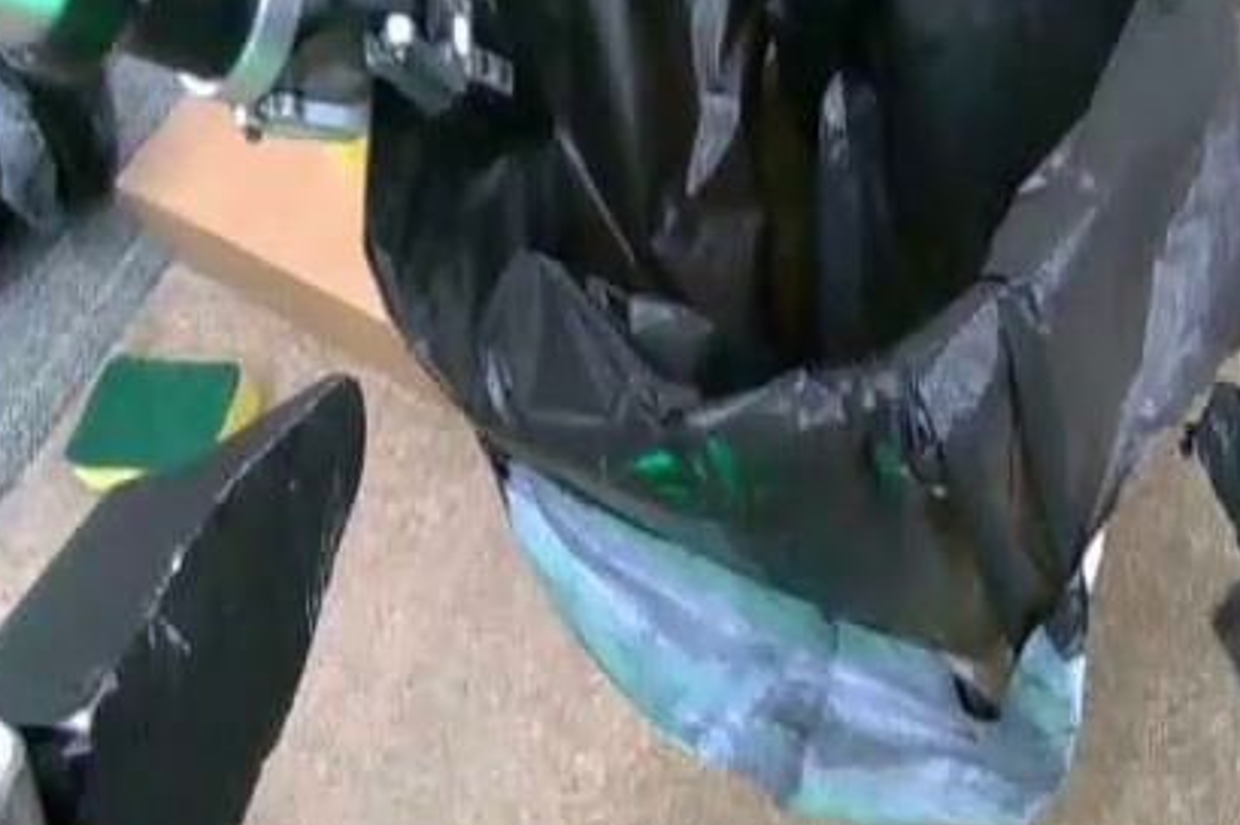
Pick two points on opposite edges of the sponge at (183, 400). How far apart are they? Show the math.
Real size ≈ 11.9 cm
Opposite edges: (74, 434), (251, 380)
Size in pixels = √((251 - 74)² + (434 - 380)²) = 185 px
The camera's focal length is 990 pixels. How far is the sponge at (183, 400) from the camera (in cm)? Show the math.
Depth = focal length · real size / size in pixels = 990 · 11.9 / 185 = 63.7 cm
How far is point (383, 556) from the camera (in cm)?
58.7
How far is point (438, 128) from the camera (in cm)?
32.8
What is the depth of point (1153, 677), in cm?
45.8
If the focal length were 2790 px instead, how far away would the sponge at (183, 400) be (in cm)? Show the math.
Depth = focal length · real size / size in pixels = 2790 · 11.9 / 185 = 179.5 cm
